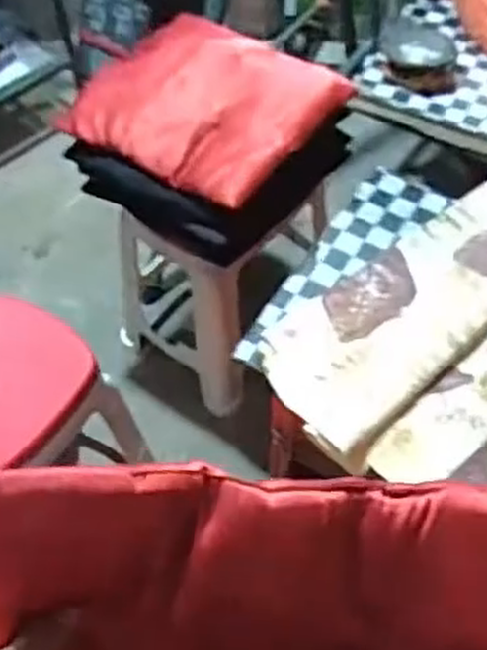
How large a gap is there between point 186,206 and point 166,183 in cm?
4.5

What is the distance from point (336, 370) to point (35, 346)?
0.452 metres

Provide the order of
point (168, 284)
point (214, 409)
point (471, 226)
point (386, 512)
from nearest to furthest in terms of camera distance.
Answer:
point (386, 512) < point (471, 226) < point (214, 409) < point (168, 284)

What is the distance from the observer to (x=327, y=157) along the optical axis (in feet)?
4.488

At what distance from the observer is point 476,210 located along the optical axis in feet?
4.115

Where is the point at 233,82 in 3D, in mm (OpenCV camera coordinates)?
(-14, -367, 1290)

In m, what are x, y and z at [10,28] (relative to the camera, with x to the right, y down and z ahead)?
(-0.520, -0.653, 1.907)

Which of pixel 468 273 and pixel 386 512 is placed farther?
pixel 468 273

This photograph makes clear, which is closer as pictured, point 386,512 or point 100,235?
point 386,512

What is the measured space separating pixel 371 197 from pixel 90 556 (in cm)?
97.9

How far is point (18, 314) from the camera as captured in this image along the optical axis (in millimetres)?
1215

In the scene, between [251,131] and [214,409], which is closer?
[251,131]

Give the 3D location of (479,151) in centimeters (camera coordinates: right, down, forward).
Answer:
(42.5, -30.5, 146.8)

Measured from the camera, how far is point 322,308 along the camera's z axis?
3.817 ft

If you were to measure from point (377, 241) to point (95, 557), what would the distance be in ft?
2.947

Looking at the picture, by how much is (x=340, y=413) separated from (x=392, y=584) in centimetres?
62.6

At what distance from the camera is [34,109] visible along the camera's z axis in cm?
207.3

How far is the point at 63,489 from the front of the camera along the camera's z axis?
0.400m

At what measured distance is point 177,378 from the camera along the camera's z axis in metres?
1.661

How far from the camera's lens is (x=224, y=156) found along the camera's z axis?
123.5 cm

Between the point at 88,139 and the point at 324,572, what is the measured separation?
3.274 feet

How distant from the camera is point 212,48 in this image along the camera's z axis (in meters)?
1.350

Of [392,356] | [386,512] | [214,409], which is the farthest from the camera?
[214,409]
